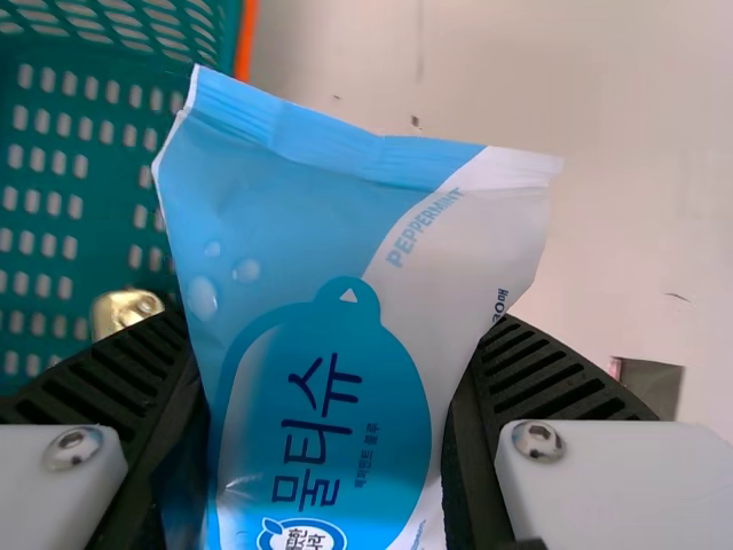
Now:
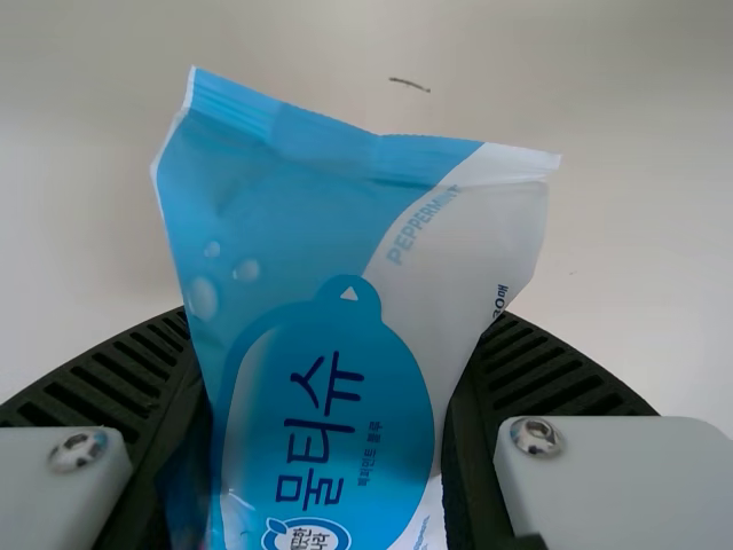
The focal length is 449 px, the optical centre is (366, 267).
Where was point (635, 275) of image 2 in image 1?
out of view
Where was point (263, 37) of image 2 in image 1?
[600, 267]
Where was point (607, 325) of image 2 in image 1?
out of view
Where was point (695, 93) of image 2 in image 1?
out of view
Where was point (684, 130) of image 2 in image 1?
out of view
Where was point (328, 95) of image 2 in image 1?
[630, 301]
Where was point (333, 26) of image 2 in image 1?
[637, 261]
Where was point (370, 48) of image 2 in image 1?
[655, 274]
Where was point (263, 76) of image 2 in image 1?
[597, 290]
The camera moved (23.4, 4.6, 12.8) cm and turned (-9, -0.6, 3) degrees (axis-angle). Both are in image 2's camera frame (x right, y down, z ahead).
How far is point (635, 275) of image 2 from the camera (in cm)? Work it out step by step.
Same point in image 1: out of view, so can't triangulate
Depth by eye ≈ 27.3 cm
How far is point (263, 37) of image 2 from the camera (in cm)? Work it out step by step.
Same point in image 1: (600, 267)
Lens distortion: small
Corrected for the turn = (600, 267) rotated by (9, 0.6, -3) degrees = (607, 183)
Shift in x = 607 - 263 = 344 px
Pixels from centre = 607 - 366 = 241 px
Depth = (focal length * move right - pixels from centre * move ahead) / shift = (449 * 23.4 - 241 * 12.8) / 344 = (10506.6 - 3084.8) / 344 = 7421.8 / 344 = 21.6 cm
